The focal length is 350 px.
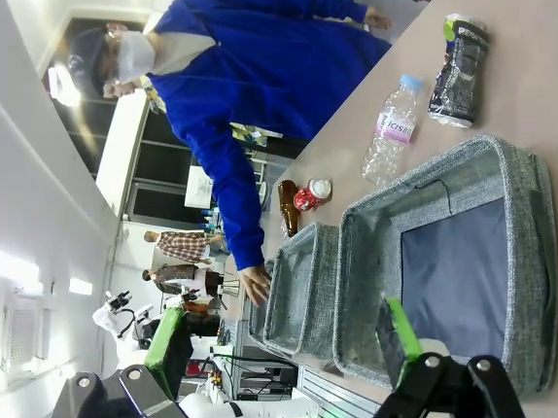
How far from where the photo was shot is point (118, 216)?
482.8 centimetres

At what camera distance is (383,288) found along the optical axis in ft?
1.567

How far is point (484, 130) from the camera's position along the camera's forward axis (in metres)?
0.346

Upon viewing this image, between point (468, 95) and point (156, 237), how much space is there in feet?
17.219

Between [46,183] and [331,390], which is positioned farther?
[46,183]

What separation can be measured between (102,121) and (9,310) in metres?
3.034

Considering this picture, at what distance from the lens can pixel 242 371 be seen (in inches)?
90.79

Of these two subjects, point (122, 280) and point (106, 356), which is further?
point (122, 280)

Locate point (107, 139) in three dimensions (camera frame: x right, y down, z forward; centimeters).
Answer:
(-243.1, -99.9, 456.1)

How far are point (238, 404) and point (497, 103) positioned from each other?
1003 millimetres

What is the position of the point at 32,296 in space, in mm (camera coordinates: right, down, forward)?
(-2219, 783, 2575)

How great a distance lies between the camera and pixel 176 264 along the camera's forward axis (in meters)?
5.187

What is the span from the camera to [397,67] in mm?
556

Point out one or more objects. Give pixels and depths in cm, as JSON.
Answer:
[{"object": "black can", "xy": [457, 68], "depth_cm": 33.9}]

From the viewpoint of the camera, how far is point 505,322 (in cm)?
27.6

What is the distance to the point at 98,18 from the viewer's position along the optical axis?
3.709m

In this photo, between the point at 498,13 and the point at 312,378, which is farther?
the point at 312,378

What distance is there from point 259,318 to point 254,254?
0.873 ft
